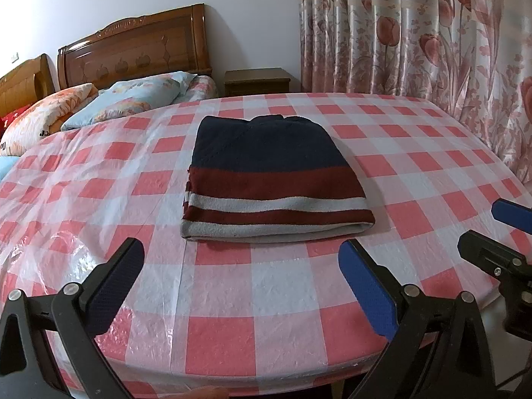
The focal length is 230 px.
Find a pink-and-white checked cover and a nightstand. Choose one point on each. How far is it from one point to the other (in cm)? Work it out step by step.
Pink-and-white checked cover: pixel (244, 317), depth ≈ 17.2 cm
Nightstand: pixel (269, 80), depth ≈ 153.5 cm
Offset in the image plane ≈ 77.9 cm
Depth offset = 153.5 - 17.2 = 136.3 cm
Distance = √(offset in the image plane² + depth offset²) = √(77.9² + 136.3²) = 157.0 cm
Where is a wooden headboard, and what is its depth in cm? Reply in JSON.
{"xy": [168, 41], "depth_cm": 156.0}
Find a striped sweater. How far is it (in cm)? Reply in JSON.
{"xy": [269, 177], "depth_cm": 26.0}
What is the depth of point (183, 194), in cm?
30.8
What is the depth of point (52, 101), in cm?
97.5
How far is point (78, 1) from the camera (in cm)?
130.6
